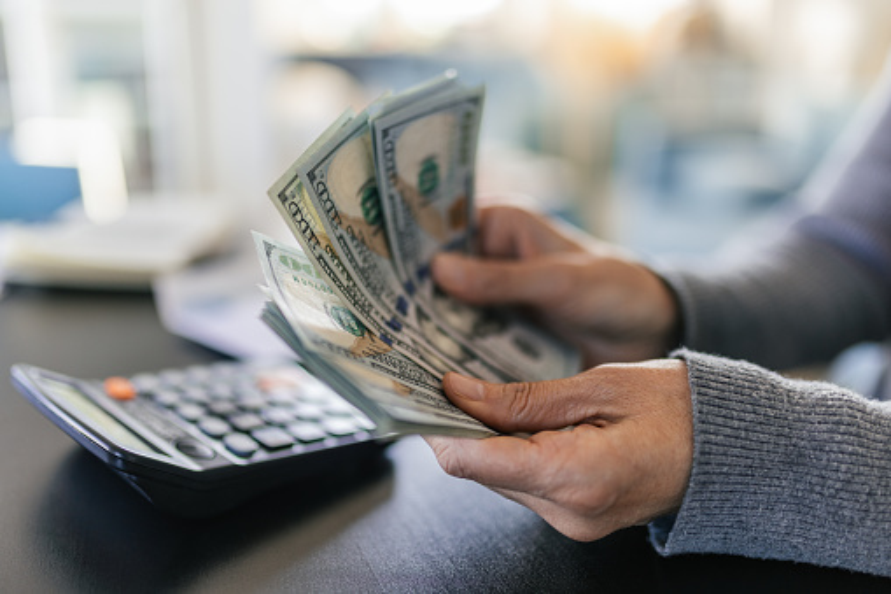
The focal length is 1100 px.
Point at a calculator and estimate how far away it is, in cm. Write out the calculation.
Location: (205, 428)
Edges: (13, 382), (387, 442)
Size in pixels = √((387 - 13)² + (442 - 382)²) = 379 px
True size ≈ 14.5 cm
Depth = focal length × true size / size in pixels = 1100 × 14.5 / 379 = 42.1 cm
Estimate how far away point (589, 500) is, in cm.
36.9
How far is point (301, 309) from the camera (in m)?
0.388
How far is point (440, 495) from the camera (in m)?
0.422
